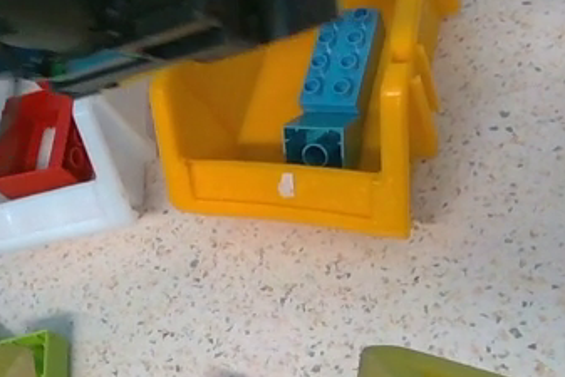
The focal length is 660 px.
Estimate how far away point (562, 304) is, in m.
0.262
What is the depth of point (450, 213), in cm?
30.2
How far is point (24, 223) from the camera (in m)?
0.365
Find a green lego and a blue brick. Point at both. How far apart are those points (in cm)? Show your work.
Green lego: pixel (51, 351), depth ≈ 33.4 cm
Blue brick: pixel (344, 61), depth ≈ 34.4 cm
Gap across the image ≈ 21.3 cm
Depth gap = 34.4 − 33.4 = 1.0 cm
Distance = √(gap across the image² + depth gap²) = √(21.3² + 1.0²) = 21.3 cm
